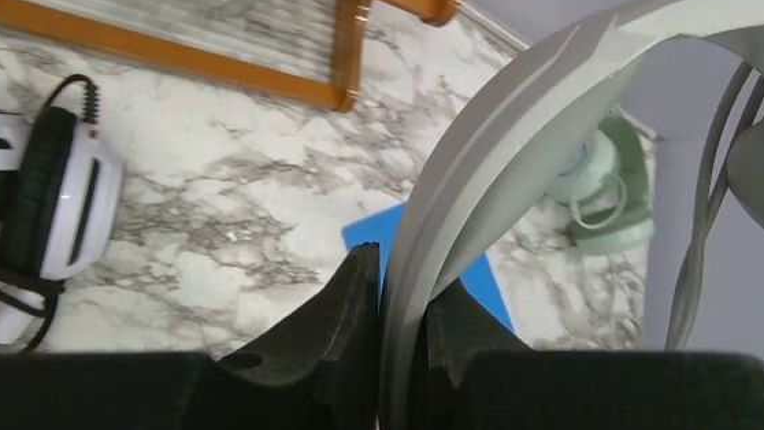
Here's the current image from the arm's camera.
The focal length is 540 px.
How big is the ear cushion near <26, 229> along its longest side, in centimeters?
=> About 9.3 cm
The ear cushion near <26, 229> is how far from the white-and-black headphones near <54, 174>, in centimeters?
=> About 3.2 cm
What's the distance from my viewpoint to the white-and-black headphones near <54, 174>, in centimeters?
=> About 28.5 cm
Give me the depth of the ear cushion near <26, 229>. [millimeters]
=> About 282 mm
